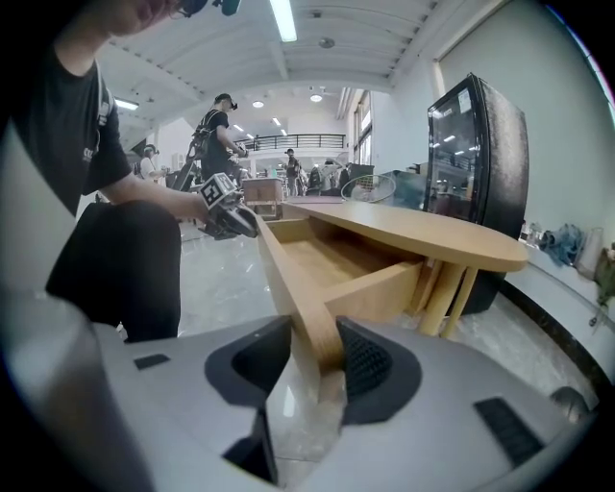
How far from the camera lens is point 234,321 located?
543 mm

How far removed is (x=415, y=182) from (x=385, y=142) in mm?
1878

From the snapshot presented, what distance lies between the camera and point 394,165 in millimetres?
2248

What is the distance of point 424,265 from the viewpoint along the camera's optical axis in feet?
0.559

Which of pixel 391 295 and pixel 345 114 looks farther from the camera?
pixel 345 114

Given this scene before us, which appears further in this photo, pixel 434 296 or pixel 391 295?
pixel 434 296

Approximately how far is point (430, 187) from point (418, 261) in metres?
0.743

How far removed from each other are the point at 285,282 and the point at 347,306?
0.055 meters

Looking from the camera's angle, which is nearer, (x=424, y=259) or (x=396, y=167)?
(x=424, y=259)

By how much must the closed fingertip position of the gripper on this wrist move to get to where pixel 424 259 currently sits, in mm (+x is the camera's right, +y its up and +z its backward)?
(162, 31, -64)

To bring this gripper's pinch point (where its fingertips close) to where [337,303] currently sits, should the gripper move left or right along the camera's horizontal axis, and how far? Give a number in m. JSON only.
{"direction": "right", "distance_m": 0.027}

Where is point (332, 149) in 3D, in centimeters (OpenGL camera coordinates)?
(94.7, 439.7, -599.8)

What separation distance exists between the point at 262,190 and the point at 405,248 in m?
2.434

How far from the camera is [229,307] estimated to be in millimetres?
627

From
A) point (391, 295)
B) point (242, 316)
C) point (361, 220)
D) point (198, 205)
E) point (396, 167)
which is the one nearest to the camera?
point (391, 295)

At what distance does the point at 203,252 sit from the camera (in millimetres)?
1375

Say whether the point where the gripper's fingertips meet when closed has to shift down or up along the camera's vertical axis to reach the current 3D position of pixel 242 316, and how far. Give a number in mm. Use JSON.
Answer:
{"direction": "down", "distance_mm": 275}

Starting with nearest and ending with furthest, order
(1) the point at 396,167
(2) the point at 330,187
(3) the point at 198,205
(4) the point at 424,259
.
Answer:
(4) the point at 424,259 < (3) the point at 198,205 < (1) the point at 396,167 < (2) the point at 330,187

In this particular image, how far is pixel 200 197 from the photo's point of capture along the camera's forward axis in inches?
11.95

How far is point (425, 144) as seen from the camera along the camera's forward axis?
53.59 inches

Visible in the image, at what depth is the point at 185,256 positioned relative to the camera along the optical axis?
49.88 inches

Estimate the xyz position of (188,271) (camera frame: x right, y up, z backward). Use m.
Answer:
(-1.009, -0.226, -0.958)

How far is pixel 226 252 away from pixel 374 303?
156.5 cm

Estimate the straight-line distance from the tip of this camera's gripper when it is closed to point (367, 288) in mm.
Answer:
58

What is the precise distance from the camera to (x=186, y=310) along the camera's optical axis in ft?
1.846

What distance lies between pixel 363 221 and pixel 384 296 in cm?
13.5

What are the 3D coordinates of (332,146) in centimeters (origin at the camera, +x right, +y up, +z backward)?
(90.9, 456.2, -599.8)
